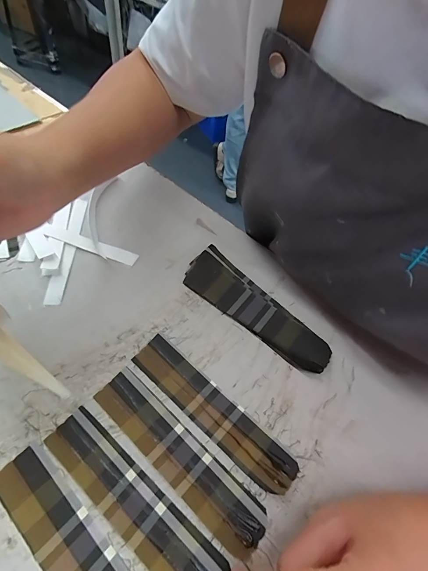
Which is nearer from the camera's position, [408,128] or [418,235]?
[408,128]

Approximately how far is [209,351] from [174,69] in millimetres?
250

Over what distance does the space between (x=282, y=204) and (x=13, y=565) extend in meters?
0.276

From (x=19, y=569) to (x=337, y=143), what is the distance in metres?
0.295

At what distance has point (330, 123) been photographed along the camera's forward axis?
17.2 cm

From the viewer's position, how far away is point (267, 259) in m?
0.321

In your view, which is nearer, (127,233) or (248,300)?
(248,300)

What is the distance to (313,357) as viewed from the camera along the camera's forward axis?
25.6 centimetres

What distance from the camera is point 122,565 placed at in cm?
18.0

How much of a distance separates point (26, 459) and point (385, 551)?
21.2cm

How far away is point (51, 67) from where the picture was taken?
72.12 inches

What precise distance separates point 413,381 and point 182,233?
9.89 inches

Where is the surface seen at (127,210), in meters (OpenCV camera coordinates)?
(-0.097, -0.085, 0.354)

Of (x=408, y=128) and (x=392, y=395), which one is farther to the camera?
(x=392, y=395)

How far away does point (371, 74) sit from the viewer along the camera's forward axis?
0.184 metres

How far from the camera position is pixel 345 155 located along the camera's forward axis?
0.573ft

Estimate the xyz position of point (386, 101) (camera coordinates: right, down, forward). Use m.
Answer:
(0.101, -0.107, 0.183)

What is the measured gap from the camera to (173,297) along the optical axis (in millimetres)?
290

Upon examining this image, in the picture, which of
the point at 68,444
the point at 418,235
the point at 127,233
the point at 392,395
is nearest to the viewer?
the point at 418,235

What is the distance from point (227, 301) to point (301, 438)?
4.80 inches

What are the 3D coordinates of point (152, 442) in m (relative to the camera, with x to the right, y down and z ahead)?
(-0.043, 0.109, 0.218)

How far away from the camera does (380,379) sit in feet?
0.841

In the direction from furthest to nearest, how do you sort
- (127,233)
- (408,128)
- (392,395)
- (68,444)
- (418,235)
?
(127,233), (392,395), (68,444), (418,235), (408,128)
